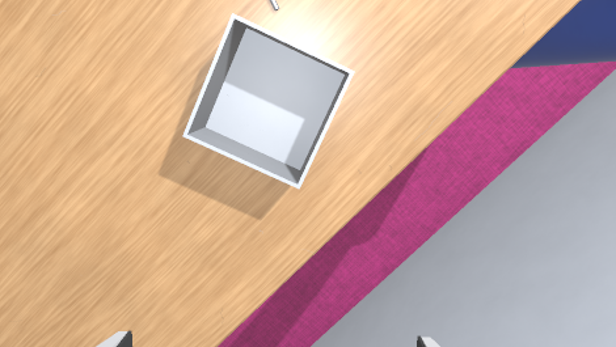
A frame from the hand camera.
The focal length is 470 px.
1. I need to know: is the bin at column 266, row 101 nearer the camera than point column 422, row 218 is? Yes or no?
yes
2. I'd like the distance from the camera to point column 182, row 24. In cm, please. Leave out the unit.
38.6
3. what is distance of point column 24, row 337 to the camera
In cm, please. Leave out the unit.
44.2
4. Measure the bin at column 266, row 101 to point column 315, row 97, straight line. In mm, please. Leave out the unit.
40
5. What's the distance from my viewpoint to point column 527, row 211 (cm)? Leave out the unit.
82.7
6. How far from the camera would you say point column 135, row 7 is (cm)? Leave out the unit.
38.4
